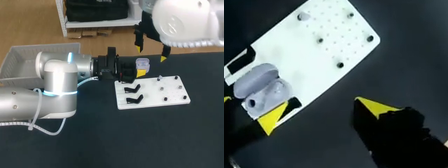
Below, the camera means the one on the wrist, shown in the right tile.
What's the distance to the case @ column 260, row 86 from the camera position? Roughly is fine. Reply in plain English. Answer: Around 6 inches.
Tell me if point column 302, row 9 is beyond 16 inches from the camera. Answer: no
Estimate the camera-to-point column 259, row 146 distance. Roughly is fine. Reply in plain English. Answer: 13 inches, roughly.
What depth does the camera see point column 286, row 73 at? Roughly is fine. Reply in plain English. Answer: About 13 inches from the camera.
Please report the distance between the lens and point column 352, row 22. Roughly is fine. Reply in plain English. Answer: About 13 inches from the camera.
